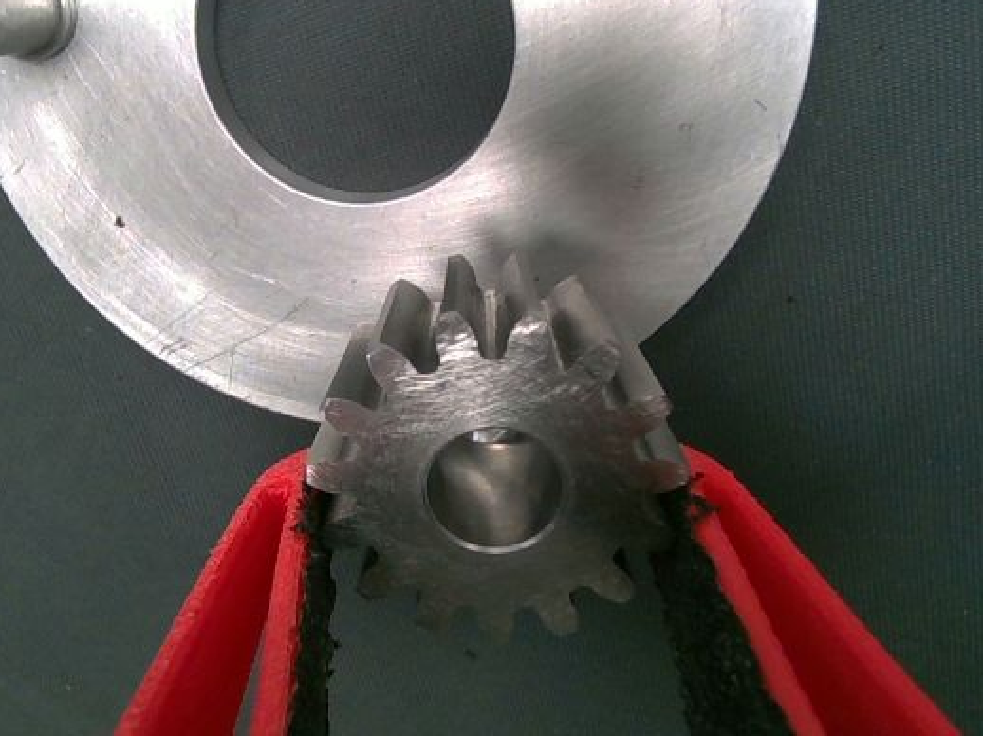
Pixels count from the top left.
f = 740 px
### What's the actual width across the planetary gear (centimeters)? Return JSON.
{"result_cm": 3.8}

### How far is the planetary gear from where the picture was taken (centimeters)? Return JSON.
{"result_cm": 8.3}

### How far is the disc from me, looking through this camera (centimeters)? Return JSON.
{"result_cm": 10.8}

